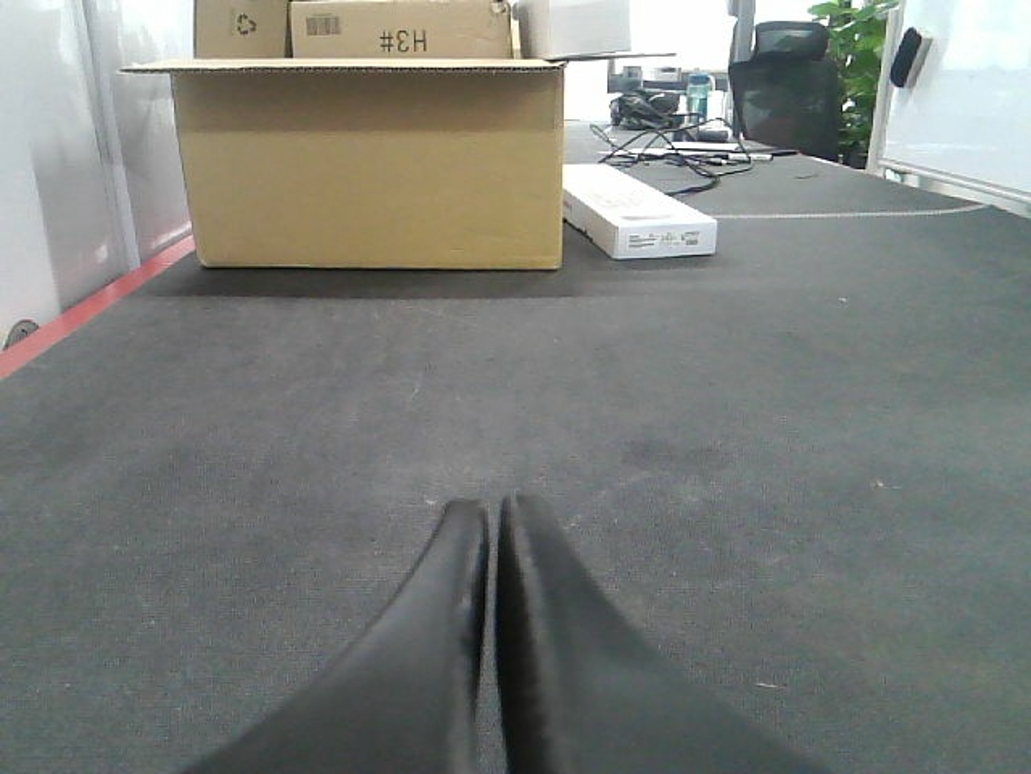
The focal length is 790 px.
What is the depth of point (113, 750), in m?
0.31
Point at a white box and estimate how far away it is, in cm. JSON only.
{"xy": [556, 28], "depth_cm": 81.9}
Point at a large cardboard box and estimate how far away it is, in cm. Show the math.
Position in the image: (324, 162)
Endpoints: (182, 164), (561, 164)
Size in the image = 561 - 182 = 379 px
Actual size ~ 44.0 cm
Distance from the camera = focal length * actual size / size in the image = 790 * 44.0 / 379 = 91.7 cm
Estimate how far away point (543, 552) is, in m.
0.10
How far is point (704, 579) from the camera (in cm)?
40.2
